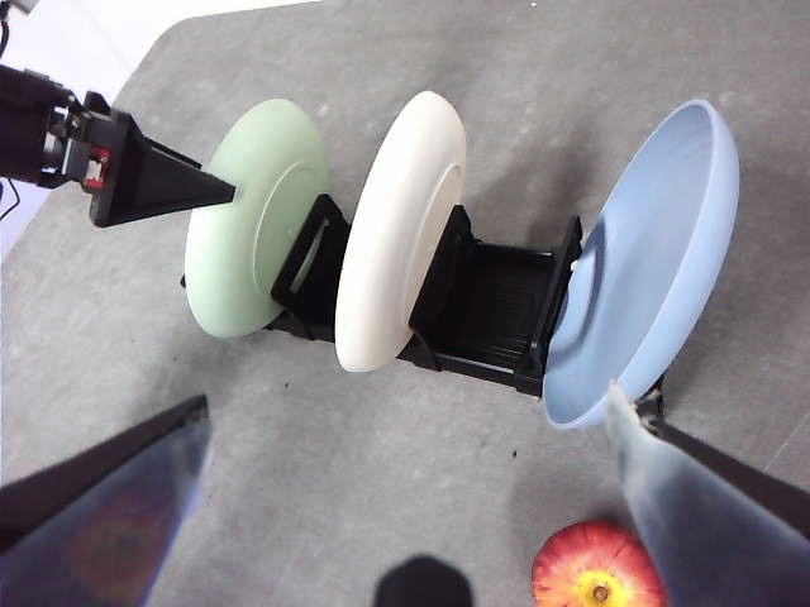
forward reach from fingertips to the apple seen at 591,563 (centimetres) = 11.5
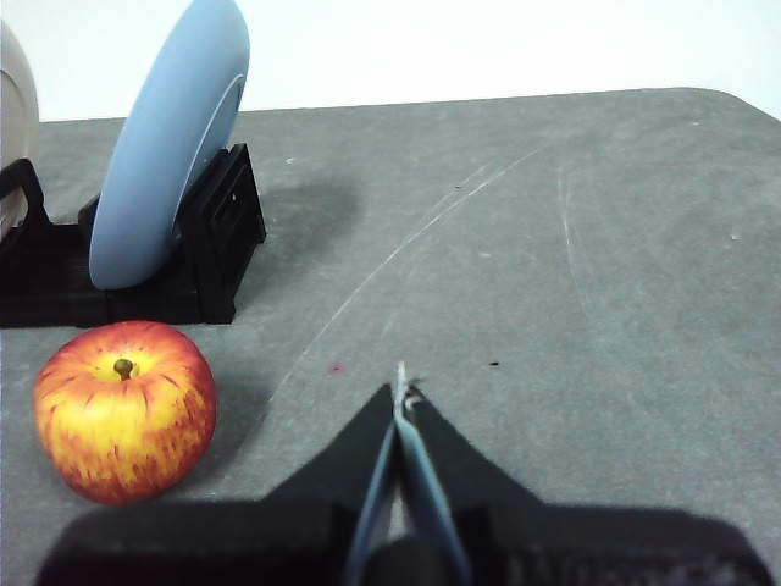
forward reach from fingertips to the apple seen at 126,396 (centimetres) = 7.1
